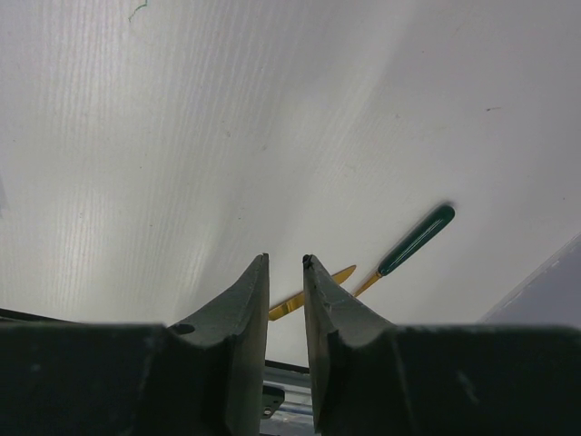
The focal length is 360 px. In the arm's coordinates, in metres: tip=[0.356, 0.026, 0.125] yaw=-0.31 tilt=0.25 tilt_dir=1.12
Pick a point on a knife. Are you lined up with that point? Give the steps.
Knife: at (295, 302)
Where the gripper would land: (281, 143)
Offset right in the picture: about 0.011 m
Offset up in the picture: about -0.163 m
Picture right, in the arm's axes = (cos(yaw), sin(yaw)) = (cos(-0.31), sin(-0.31)) = (0.952, -0.305)
Picture up, in the arm's axes = (-sin(yaw), cos(yaw)) = (0.305, 0.952)
Move = offset right * picture right + offset up * picture up = 0.011 * (0.952, -0.305) + (-0.163) * (0.305, 0.952) = (-0.039, -0.159) m
Goal = tip + move = (0.356, 0.026) + (-0.039, -0.159) = (0.317, -0.133) m
Length of the move = sqrt((-0.039)^2 + (-0.159)^2) = 0.164 m
Lined up (within 0.02 m)? 0.164 >= 0.02, so no
